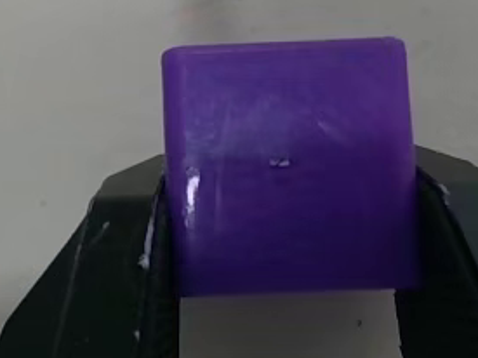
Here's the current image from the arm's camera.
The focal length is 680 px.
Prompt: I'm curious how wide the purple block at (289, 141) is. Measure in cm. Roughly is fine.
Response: 3 cm

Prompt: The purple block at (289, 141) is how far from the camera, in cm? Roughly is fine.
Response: 8 cm

